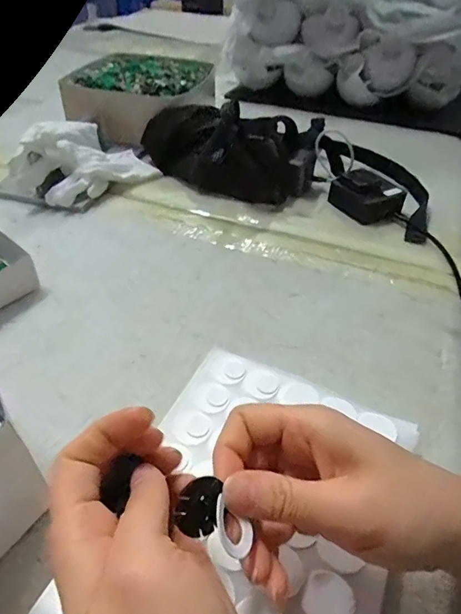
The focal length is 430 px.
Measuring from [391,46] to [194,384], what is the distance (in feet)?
2.420

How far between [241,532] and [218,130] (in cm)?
54.5

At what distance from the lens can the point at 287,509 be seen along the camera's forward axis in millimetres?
191

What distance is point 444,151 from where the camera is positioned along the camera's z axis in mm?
776

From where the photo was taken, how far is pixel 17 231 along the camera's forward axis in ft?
1.716

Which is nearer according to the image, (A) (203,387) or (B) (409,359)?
(A) (203,387)

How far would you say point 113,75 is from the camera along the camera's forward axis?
699 mm

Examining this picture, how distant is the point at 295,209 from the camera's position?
593 millimetres

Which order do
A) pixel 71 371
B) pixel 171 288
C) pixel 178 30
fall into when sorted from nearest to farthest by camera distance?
pixel 71 371, pixel 171 288, pixel 178 30

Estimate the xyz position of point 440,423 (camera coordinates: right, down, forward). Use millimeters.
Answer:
(171, 95, 353)

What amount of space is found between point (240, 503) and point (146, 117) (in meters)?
0.614

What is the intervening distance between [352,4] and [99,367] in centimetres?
74.5

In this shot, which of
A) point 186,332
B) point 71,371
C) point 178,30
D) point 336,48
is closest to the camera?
point 71,371

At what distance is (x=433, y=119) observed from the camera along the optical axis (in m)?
0.917

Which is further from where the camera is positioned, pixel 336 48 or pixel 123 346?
pixel 336 48

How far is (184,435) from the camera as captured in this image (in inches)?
12.08

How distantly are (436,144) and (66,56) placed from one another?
91.9cm

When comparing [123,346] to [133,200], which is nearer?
[123,346]

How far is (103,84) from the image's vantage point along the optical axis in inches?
26.15

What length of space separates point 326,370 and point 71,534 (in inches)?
10.44

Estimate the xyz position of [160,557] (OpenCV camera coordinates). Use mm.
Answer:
(-24, 86, 150)

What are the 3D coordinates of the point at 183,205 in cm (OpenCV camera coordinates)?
(-6.5, -13.8, 58.8)

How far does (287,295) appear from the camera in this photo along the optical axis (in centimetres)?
45.8
